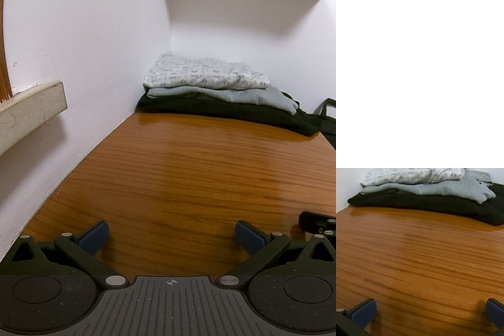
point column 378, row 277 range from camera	0.185 meters.
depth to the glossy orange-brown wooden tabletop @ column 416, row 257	0.213 meters.
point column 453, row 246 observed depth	0.231 meters.
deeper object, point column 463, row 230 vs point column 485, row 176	Point column 485, row 176.
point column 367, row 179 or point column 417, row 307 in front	Point column 417, row 307.
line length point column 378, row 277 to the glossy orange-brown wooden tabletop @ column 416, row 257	0.056 meters.
